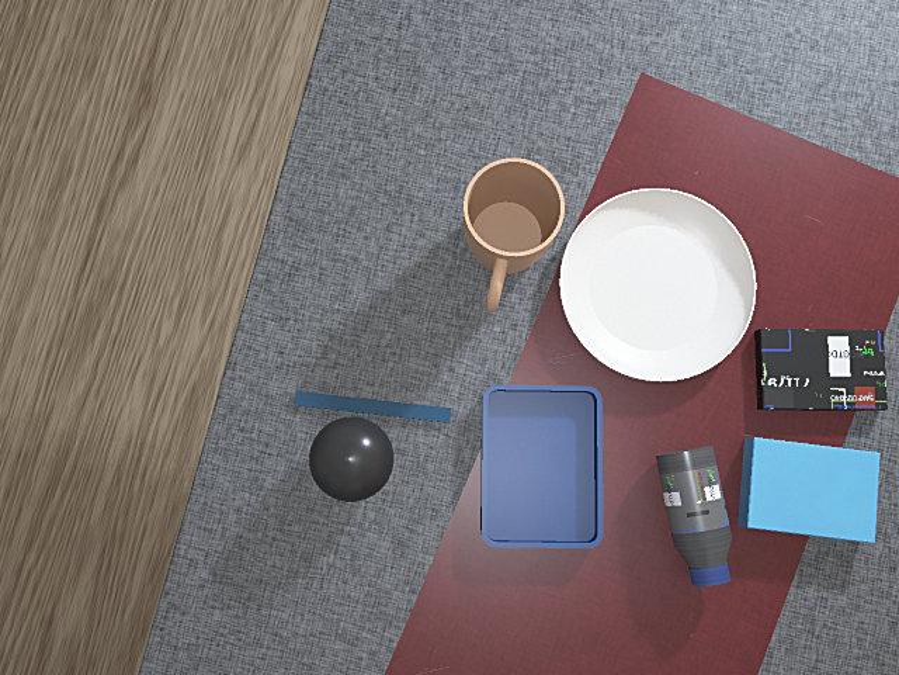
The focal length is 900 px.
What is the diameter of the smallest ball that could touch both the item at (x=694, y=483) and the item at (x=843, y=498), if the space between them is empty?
0.014 m

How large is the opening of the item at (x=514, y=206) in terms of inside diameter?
0.070 m

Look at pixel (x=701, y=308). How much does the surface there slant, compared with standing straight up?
90°

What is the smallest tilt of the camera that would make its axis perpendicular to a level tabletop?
8°

